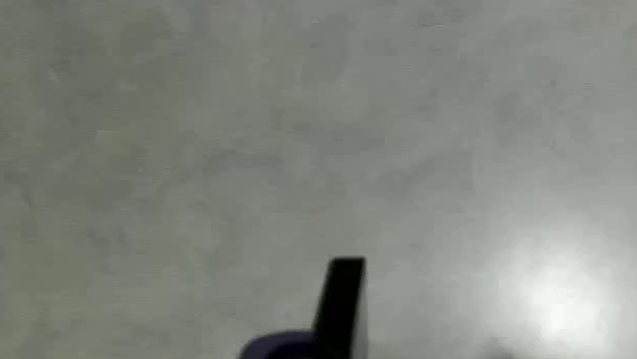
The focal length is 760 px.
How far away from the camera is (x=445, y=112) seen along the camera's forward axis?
1.683ft

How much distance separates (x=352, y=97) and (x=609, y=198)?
194mm

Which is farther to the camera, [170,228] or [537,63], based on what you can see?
[170,228]

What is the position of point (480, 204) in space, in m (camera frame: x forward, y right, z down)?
(0.525, 0.114, 0.017)

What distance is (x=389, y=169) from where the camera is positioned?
1.727 ft

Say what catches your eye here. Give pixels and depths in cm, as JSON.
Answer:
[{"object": "gray table", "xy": [185, 82], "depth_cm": 52.9}]

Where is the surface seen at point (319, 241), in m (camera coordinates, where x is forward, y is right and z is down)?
(0.543, 0.001, 0.044)

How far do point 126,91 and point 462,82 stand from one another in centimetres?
22.5

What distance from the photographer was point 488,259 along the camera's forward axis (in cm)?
53.3

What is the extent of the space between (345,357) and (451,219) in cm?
41.5

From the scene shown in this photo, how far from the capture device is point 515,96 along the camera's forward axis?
0.51 metres

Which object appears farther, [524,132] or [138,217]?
[138,217]

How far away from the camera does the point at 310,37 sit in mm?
512

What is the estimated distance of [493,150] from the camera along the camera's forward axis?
1.691ft

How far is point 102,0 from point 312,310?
0.25m

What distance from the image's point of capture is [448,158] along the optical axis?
0.52 meters

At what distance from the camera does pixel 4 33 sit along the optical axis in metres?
0.54

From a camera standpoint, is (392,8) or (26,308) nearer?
(392,8)
